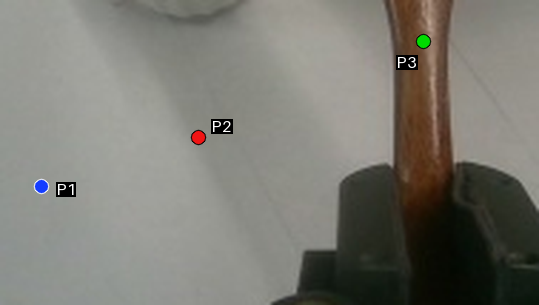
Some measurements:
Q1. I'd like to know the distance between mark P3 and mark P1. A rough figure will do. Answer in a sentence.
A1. Measured in 3D, the distance from mark P3 to mark P1 is 7 inches.

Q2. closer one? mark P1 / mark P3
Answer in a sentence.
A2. For mark P1 versus mark P3, closer to the camera is mark P3.

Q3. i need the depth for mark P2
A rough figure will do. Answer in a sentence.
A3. Relative to the camera, mark P2 sits at a depth of 9 inches.

